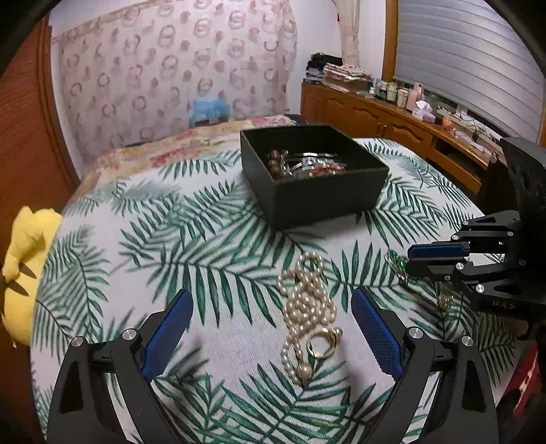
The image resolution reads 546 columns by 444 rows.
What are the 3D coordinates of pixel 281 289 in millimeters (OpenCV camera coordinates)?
(6, 43, 154)

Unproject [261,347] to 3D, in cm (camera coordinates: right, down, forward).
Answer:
(-0.8, 7.7, 12.6)

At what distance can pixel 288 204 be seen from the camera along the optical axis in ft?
0.573

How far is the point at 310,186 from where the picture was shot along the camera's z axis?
168 mm

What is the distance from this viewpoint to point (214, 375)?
110 millimetres

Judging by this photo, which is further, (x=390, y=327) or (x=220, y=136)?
(x=220, y=136)

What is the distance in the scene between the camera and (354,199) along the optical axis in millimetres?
199

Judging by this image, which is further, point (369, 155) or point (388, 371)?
point (369, 155)

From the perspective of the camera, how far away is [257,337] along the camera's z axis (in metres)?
0.131

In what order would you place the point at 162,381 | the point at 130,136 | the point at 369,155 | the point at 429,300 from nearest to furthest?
the point at 162,381
the point at 429,300
the point at 369,155
the point at 130,136

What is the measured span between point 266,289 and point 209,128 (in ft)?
4.359

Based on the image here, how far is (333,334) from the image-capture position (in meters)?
0.130

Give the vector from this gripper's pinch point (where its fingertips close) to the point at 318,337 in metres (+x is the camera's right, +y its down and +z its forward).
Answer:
(0.032, 0.038, 0.000)

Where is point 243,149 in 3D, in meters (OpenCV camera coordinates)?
(-0.036, -0.101, 0.240)

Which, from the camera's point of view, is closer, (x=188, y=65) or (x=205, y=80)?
(x=188, y=65)

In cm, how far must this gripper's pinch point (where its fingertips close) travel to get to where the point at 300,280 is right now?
3.6

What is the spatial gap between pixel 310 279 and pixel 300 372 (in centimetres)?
7.0

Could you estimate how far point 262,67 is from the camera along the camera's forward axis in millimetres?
1554

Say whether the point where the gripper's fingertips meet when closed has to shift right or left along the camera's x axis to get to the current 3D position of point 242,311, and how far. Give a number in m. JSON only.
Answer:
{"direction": "left", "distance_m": 0.021}

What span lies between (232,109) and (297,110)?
0.734 meters

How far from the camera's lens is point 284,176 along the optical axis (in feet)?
0.719

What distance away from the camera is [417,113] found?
931mm

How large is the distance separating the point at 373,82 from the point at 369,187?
76.12 inches

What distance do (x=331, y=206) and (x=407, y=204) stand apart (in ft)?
0.432

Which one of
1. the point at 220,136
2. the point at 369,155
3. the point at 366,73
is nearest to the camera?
the point at 369,155

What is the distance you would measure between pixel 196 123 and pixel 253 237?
1.885 metres

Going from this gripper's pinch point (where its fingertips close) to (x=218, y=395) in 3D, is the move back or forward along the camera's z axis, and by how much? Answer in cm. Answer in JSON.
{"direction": "back", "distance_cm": 3.0}
